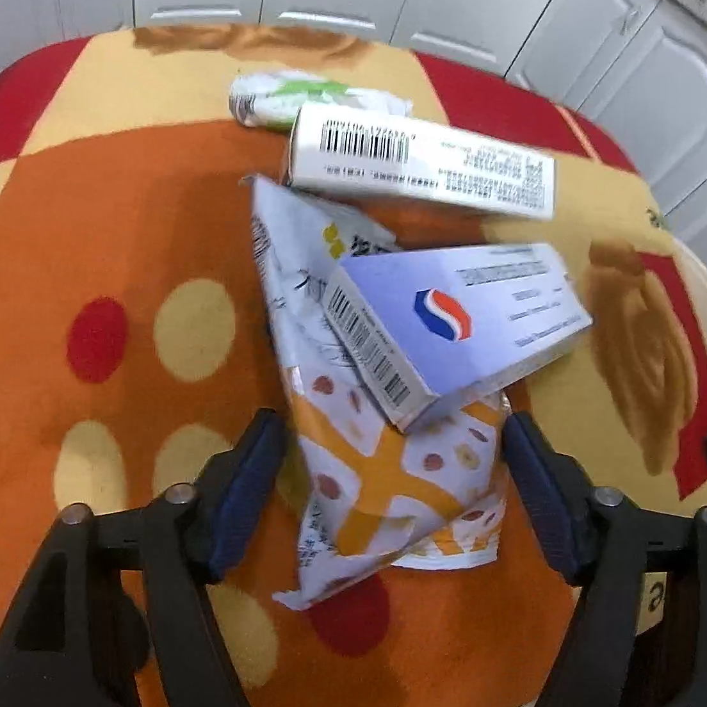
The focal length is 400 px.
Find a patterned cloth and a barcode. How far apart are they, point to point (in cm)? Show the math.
Patterned cloth: pixel (77, 335), depth ≈ 10.8 cm
Barcode: pixel (358, 332), depth ≈ 9.9 cm
Difference in the image plane ≈ 10.5 cm
Depth difference = 10.8 - 9.9 = 0.9 cm
Distance = sqrt(difference in the image plane^2 + depth difference^2) = sqrt(10.5^2 + 0.9^2) = 10.5 cm
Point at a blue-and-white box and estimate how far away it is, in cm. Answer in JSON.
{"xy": [447, 326], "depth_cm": 10.5}
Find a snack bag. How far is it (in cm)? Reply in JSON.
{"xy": [265, 98], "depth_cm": 14.3}
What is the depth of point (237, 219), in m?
0.147
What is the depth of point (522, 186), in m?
0.135
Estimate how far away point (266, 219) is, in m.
0.102
